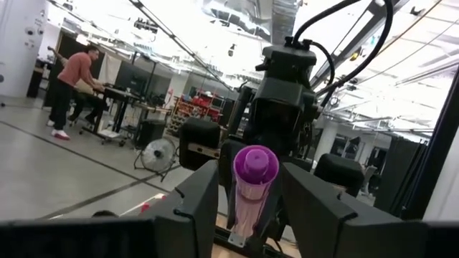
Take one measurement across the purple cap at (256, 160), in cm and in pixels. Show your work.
Physical size: about 2.0 cm
Endpoints: (256, 145), (256, 183)
Apparent size = 183 - 145 = 38 px
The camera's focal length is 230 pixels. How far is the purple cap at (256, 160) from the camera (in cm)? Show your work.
Depth = focal length * physical size / apparent size = 230 * 2.0 / 38 = 12.1 cm
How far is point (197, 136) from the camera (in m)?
0.24
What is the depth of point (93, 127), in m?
4.37
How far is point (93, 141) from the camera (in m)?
4.03
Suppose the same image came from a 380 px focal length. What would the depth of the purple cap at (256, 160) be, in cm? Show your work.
Depth = focal length * physical size / apparent size = 380 * 2.0 / 38 = 20.0 cm
